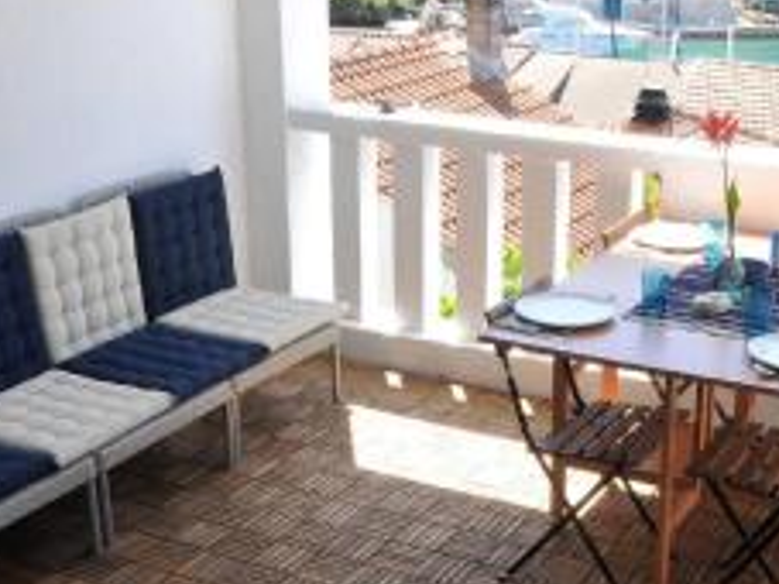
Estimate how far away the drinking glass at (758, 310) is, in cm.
431.6
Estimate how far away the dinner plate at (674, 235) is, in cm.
493.4
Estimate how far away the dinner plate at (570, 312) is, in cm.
423.8
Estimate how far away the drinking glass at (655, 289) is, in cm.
438.1
